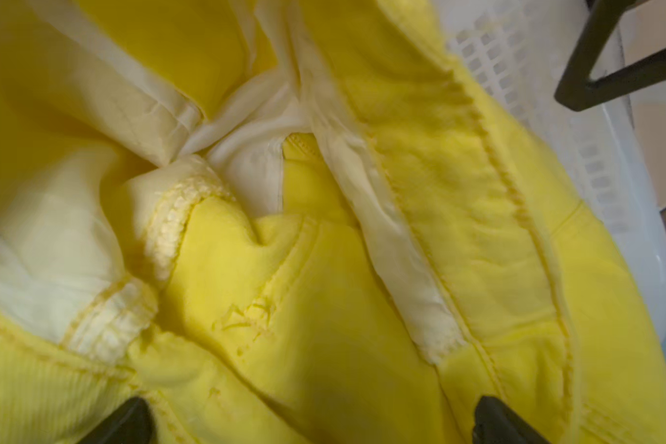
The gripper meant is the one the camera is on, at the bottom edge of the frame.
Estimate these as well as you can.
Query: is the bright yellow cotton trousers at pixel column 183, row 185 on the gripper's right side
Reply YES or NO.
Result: NO
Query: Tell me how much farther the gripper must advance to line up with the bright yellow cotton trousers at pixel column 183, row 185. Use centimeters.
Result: 4.9 cm
